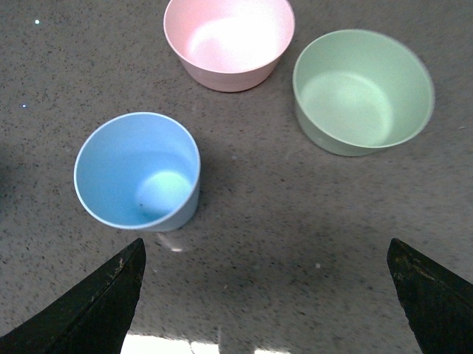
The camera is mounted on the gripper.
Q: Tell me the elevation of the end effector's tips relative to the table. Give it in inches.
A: 5.8
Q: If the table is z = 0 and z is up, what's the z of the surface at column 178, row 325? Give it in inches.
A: 0.0
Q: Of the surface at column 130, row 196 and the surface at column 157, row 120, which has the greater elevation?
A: surface at column 157, row 120
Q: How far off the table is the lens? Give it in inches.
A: 9.8
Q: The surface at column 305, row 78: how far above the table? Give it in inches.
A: 0.8
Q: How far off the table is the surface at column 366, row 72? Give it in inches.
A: 0.7
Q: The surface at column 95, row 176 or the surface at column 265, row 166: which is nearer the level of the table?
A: surface at column 265, row 166
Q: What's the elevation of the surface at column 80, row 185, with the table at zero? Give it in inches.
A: 3.1
